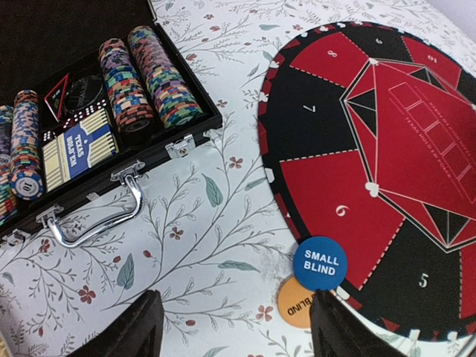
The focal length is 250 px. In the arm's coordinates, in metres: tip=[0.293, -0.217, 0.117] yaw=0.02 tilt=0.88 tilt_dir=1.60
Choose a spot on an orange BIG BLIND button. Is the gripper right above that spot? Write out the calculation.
Orange BIG BLIND button: at (294, 297)
Where the gripper would land: (237, 293)
Gap right in the image ≈ 0.047 m
Gap up in the image ≈ -0.005 m
Image right, in the arm's axes = (cos(yaw), sin(yaw)) = (cos(0.02), sin(0.02)) = (1.000, 0.020)
Image up, in the arm's axes = (-sin(yaw), cos(yaw)) = (-0.020, 1.000)
Move = gap right × image right + gap up × image up = 0.047 × (1.000, 0.020) + (-0.005) × (-0.020, 1.000) = (0.047, -0.004) m
Target = tip + move = (0.293, -0.217) + (0.047, -0.004) = (0.340, -0.221) m
Distance to move = √(0.047² + (-0.004)²) = 0.047 m
Lined up (within 0.02 m)? 0.047 ≥ 0.02, so no
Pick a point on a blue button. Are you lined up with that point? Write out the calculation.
Blue button: at (320, 263)
Where the gripper would land: (237, 293)
Gap right in the image ≈ 0.069 m
Gap up in the image ≈ 0.022 m
Image right, in the arm's axes = (cos(yaw), sin(yaw)) = (cos(0.02), sin(0.02)) = (1.000, 0.020)
Image up, in the arm's axes = (-sin(yaw), cos(yaw)) = (-0.020, 1.000)
Move = gap right × image right + gap up × image up = 0.069 × (1.000, 0.020) + 0.022 × (-0.020, 1.000) = (0.069, 0.023) m
Target = tip + move = (0.293, -0.217) + (0.069, 0.023) = (0.362, -0.194) m
Distance to move = √(0.069² + 0.023²) = 0.073 m
Lined up (within 0.02 m)? 0.073 ≥ 0.02, so no
